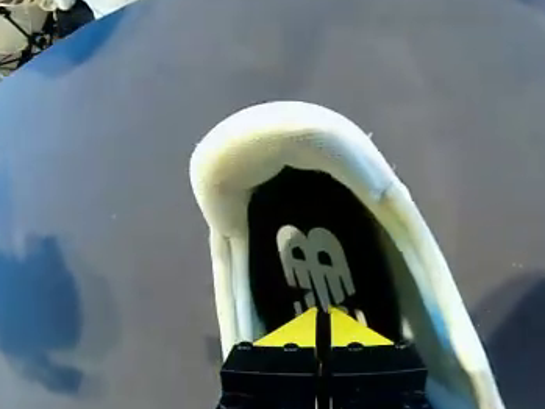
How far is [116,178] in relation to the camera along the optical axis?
23.2 cm

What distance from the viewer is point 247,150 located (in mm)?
78

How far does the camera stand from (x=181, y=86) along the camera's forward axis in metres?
0.235

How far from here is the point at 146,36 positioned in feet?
0.867

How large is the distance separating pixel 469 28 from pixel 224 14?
0.650 ft

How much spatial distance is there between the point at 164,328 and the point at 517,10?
358 millimetres

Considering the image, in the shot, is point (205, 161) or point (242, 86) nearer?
point (205, 161)

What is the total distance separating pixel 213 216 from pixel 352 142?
0.146 feet

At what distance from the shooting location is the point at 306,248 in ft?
0.354

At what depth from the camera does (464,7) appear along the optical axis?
191mm

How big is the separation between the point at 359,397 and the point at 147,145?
0.217m

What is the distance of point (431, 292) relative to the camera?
0.084 m

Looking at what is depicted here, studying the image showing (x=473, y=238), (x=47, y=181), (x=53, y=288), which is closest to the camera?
(x=473, y=238)

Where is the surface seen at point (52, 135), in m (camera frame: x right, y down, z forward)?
(-0.222, -0.063, 0.271)

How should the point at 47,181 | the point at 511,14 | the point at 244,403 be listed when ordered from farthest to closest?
the point at 47,181
the point at 511,14
the point at 244,403

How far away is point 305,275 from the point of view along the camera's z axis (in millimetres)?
111

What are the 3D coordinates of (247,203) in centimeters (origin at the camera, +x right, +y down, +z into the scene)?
(-0.7, 0.0, 9.5)

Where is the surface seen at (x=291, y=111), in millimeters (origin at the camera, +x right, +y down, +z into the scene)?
(4, -21, 72)

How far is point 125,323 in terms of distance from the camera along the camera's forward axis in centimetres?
20.4

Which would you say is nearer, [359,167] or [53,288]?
[359,167]

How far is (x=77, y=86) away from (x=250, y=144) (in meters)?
0.297

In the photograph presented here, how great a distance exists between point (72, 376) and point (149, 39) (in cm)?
29.7

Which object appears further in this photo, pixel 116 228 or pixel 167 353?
pixel 116 228
